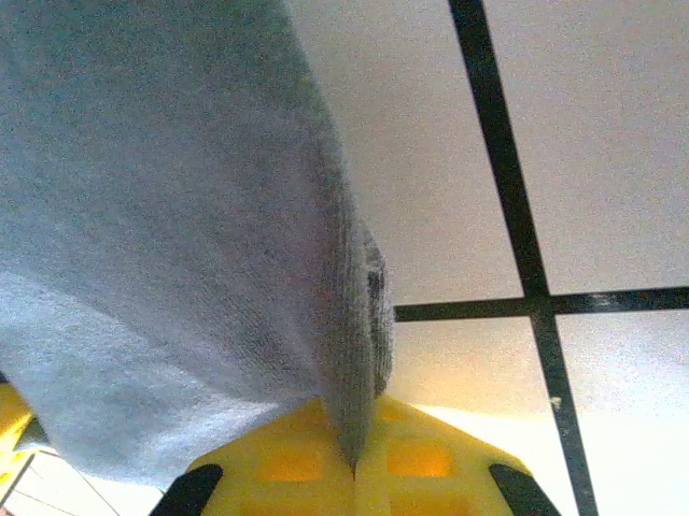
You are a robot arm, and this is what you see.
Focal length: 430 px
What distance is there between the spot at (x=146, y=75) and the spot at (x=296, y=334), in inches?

2.5 inches

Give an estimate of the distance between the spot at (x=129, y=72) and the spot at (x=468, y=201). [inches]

2.7 inches

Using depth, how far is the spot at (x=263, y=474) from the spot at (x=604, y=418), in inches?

2.4 inches

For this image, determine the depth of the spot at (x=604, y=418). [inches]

3.0 inches

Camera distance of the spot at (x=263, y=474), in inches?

2.5 inches

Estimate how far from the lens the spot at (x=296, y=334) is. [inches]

4.0 inches

